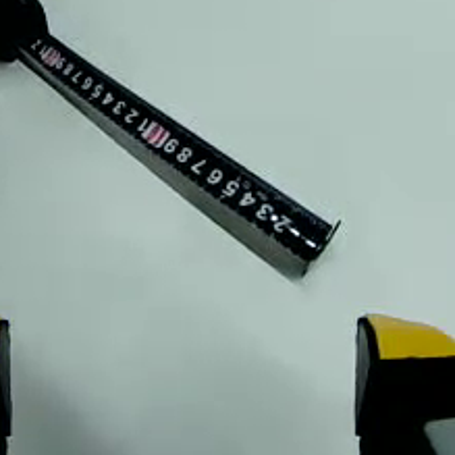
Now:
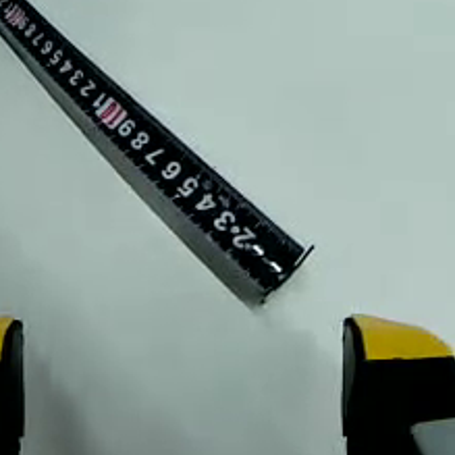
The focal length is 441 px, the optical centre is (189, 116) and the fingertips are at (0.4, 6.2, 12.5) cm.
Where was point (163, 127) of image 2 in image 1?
[203, 142]
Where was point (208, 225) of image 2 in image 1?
[252, 216]
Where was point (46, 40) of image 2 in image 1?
[86, 77]
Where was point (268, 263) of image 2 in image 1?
[304, 241]
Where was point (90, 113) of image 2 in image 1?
[137, 136]
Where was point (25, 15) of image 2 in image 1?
[62, 56]
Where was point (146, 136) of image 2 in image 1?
[189, 150]
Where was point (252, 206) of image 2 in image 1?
[286, 198]
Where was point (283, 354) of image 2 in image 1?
[322, 315]
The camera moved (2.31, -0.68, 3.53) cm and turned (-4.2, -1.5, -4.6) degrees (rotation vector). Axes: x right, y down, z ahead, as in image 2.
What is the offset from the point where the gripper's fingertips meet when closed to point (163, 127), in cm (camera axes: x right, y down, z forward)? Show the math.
Match in image 1: (203, 142)
Lens distortion: small
Corrected for the turn = (203, 142) rotated by (4.2, 1.5, 4.6) degrees = (214, 111)
Disparity in x = 214 − 163 = 51 px
Pixels from centre = 214 − 189 = 25 px
Depth = (focal length × move right − pixels from centre × move ahead) / disparity = (441 × 2.31 − 25 × 3.53) / 51 = (1018.71 − 88.25) / 51 = 930.46 / 51 = 18.2 cm
Right of the camera = (x − centre x) × depth / focal length = (163 − 189) × 18.2 / 441 = -1.1 cm
Down from the camera = (y − centre y) × depth / focal length = (127 − 116) × 18.2 / 441 = 0.5 cm
From the fingertips = (right, down, depth) − fingertips = (-1.1, 0.5, 18.2) − (0.4, 6.2, 12.5) = (-1.5, -5.7, 5.7) cm
If I closed now, would that point be between the fingertips? no
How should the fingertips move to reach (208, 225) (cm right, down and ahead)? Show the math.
Match in image 1: (252, 216)
Lens distortion: small
Corrected for the turn = (252, 216) rotated by (4.2, 1.5, 4.6) degrees = (256, 188)
Disparity in x = 256 − 208 = 48 px
Pixels from centre = 256 − 189 = 67 px
Depth = (focal length × move right − pixels from centre × move ahead) / disparity = (441 × 2.31 − 67 × 3.53) / 48 = (1018.71 − 236.51) / 48 = 782.2 / 48 = 16.3 cm
Right of the camera = (x − centre x) × depth / focal length = (208 − 189) × 16.3 / 441 = 0.7 cm
Down from the camera = (y − centre y) × depth / focal length = (225 − 116) × 16.3 / 441 = 4.0 cm
From the fingertips = (right, down, depth) − fingertips = (0.7, 4.0, 16.3) − (0.4, 6.2, 12.5) = (0.3, -2.2, 3.8) cm
If I closed now, would that point be between the fingertips? no
